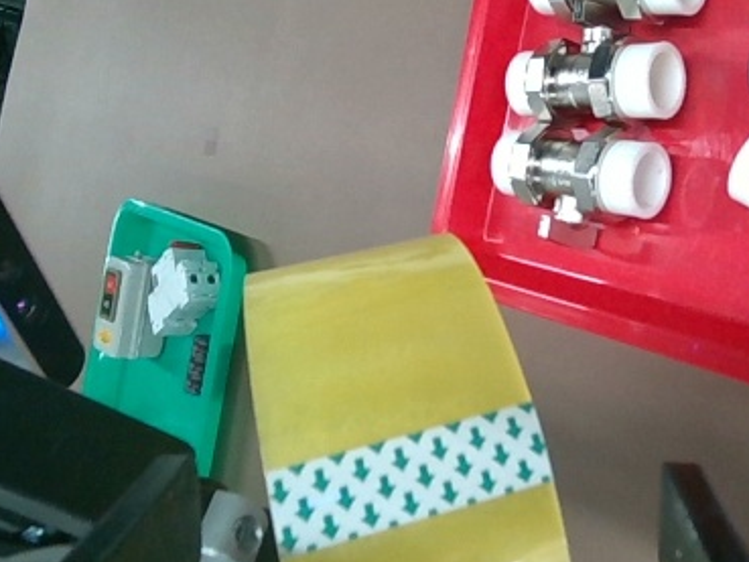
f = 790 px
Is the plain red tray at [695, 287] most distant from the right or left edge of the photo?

Left.

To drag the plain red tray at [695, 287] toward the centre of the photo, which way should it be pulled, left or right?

Left.

